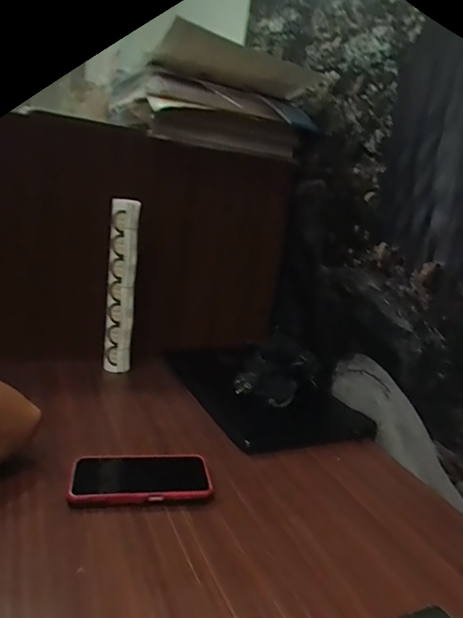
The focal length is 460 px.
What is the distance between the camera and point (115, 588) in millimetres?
420

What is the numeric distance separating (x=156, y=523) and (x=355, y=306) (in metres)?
0.542

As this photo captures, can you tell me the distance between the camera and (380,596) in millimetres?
483

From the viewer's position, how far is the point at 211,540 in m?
0.517

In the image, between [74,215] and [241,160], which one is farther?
[241,160]

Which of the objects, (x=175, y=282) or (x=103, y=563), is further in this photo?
(x=175, y=282)

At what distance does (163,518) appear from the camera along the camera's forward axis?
52.3 cm

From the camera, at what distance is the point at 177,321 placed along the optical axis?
1118 mm

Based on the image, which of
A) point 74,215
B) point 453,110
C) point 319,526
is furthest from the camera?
point 74,215

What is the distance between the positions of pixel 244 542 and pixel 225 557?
36 millimetres

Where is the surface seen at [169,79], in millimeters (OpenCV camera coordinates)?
(-116, -427, 863)

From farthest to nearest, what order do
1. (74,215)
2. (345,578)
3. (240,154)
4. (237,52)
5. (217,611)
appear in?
(240,154) → (237,52) → (74,215) → (345,578) → (217,611)

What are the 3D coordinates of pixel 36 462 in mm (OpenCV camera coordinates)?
(-256, 203, 610)

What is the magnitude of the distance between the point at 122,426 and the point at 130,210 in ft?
1.247

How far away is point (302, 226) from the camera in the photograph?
103.2cm

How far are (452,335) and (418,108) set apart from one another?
0.355 meters

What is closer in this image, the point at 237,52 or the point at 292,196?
the point at 237,52

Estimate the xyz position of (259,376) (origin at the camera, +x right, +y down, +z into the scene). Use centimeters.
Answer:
(4.8, 11.8, 80.9)

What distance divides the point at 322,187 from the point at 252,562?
712 mm

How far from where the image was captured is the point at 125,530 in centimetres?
49.8

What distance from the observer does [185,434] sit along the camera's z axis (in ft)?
2.251

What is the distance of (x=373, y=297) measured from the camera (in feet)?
2.754

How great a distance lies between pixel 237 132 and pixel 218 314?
1.505 feet
